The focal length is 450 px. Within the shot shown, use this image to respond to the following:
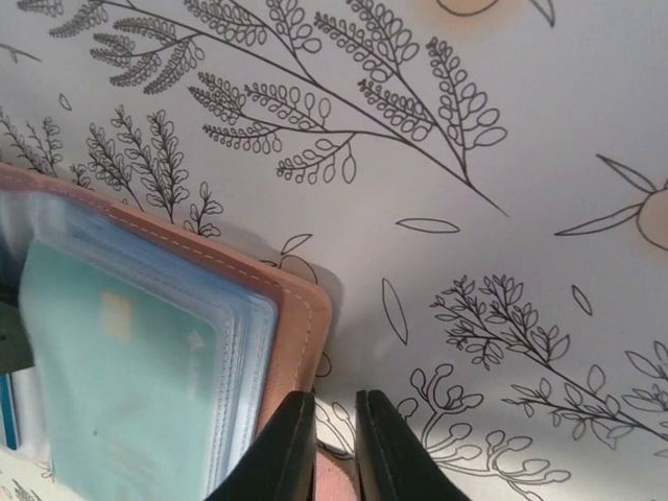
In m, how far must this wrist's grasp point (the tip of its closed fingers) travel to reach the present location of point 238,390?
0.02

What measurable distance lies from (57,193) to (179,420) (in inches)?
2.43

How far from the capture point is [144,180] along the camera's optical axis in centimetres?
10.1

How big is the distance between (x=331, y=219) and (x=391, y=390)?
3.8cm

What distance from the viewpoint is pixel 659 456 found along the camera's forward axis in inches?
3.01

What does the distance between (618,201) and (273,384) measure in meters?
0.07

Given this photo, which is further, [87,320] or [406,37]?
[87,320]

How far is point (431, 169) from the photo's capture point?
76 millimetres

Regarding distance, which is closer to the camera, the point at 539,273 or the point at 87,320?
the point at 539,273

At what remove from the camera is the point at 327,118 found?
0.08 metres

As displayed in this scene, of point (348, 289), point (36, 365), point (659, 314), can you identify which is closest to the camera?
point (659, 314)

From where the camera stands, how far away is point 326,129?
0.267 feet

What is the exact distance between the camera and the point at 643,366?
73 mm

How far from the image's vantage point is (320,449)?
0.344 feet

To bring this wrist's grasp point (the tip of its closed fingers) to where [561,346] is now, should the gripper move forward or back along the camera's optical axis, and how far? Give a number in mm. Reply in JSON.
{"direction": "back", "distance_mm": 18}

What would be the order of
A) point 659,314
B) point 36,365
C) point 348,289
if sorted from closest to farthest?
point 659,314, point 348,289, point 36,365

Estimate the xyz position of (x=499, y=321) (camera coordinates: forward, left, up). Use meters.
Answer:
(0.080, -0.030, -0.013)

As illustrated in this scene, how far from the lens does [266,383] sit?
98mm

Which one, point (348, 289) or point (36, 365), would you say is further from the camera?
point (36, 365)

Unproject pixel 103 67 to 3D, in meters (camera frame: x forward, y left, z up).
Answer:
(0.096, 0.050, 0.039)

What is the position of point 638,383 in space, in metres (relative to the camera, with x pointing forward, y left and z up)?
(0.074, -0.051, -0.022)

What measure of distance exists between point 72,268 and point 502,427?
97mm

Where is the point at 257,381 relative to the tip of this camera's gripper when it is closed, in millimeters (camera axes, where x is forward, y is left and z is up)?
(1, 18, 7)

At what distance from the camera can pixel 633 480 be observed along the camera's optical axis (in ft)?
0.26

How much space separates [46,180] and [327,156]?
76mm

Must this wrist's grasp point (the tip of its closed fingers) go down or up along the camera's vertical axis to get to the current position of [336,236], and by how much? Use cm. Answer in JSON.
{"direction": "up", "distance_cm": 3.7}

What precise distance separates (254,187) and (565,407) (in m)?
0.07
